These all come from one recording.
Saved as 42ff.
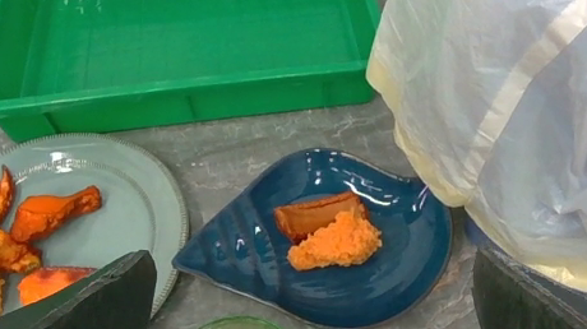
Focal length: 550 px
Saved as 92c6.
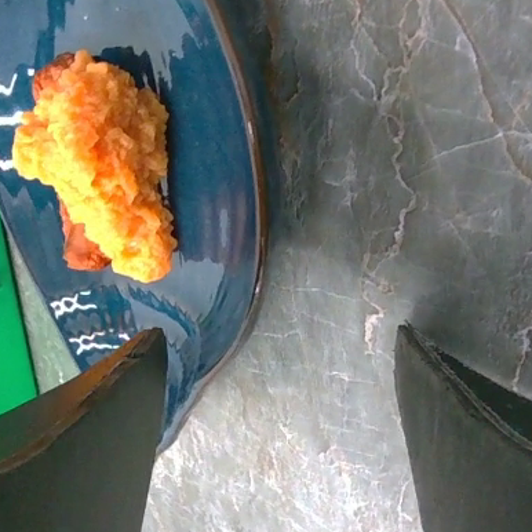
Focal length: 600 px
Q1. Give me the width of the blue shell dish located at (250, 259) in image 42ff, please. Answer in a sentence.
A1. From the image, the width of the blue shell dish located at (250, 259) in image 42ff is estimated at 0.170 m.

